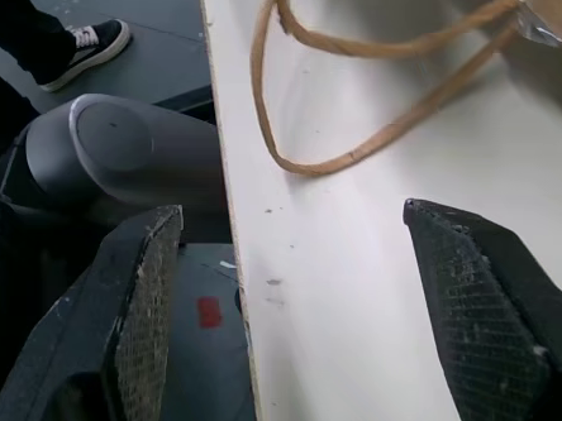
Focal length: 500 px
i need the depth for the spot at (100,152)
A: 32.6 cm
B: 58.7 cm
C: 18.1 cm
A
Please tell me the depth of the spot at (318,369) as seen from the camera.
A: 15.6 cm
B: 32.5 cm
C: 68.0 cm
A
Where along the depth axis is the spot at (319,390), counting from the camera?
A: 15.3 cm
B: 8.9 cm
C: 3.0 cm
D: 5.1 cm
A
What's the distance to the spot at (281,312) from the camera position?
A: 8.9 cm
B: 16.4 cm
B
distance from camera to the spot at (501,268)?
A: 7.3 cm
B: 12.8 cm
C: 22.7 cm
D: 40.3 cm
A
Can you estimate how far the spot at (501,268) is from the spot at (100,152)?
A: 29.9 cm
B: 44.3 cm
A
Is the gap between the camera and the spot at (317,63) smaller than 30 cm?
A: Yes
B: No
A
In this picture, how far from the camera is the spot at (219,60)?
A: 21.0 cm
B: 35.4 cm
A
